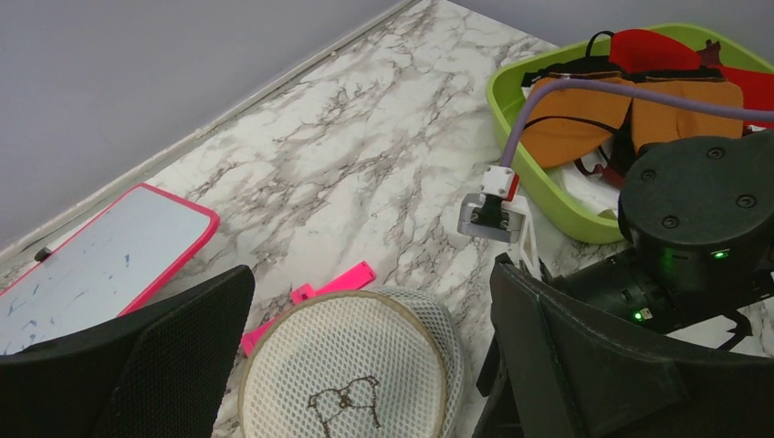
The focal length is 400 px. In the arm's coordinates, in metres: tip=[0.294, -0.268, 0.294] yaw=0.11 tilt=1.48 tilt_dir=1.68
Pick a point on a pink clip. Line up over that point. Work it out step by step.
Pink clip: at (353, 280)
Going straight down, the gripper lands at: (394, 388)
Gap right in the image ≈ -0.046 m
Gap up in the image ≈ 0.133 m
Image right, in the arm's axes = (cos(yaw), sin(yaw)) = (cos(0.11), sin(0.11)) = (0.994, 0.110)
Image up, in the arm's axes = (-sin(yaw), cos(yaw)) = (-0.110, 0.994)
Move = gap right * image right + gap up * image up = -0.046 * (0.994, 0.110) + 0.133 * (-0.110, 0.994) = (-0.060, 0.127) m
New position = tip + move = (0.294, -0.268) + (-0.060, 0.127) = (0.234, -0.141) m
Distance to move = sqrt((-0.060)^2 + 0.127^2) = 0.140 m
Lined up before moving (within 0.02 m)? 0.140 >= 0.02, so no
